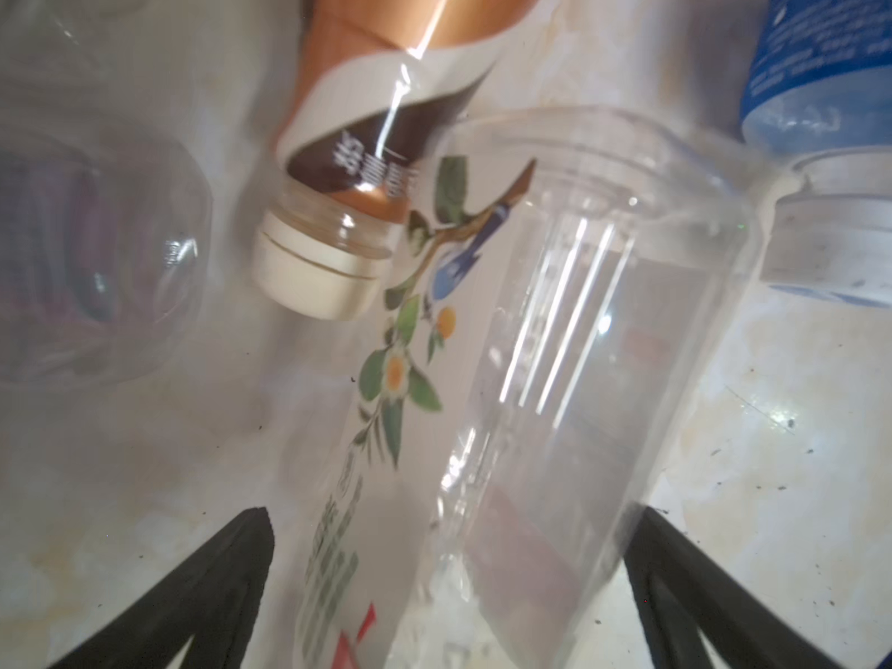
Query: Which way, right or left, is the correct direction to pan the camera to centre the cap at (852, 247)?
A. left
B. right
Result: B
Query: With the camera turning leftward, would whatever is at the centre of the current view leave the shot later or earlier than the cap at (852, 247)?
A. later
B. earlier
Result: A
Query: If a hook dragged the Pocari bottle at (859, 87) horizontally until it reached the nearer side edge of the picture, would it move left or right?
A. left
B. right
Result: B
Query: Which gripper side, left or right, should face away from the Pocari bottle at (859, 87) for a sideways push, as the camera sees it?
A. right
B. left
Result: B
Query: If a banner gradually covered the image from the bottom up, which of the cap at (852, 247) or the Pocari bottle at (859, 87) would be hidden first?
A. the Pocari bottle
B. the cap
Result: B
